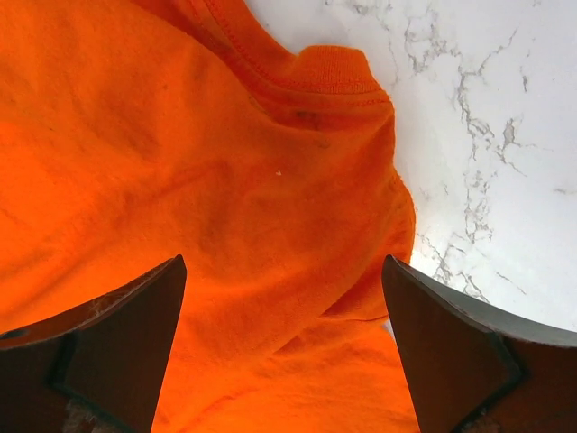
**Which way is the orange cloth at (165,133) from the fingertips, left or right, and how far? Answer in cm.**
left 5.5 cm

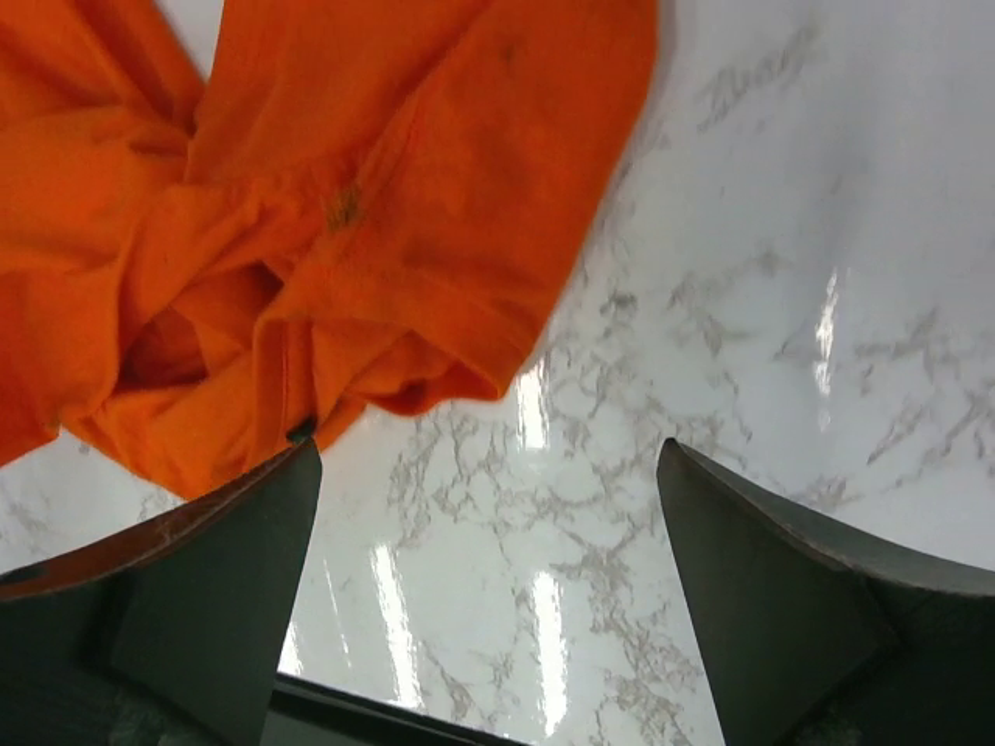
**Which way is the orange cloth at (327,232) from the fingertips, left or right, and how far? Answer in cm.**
left 5.1 cm

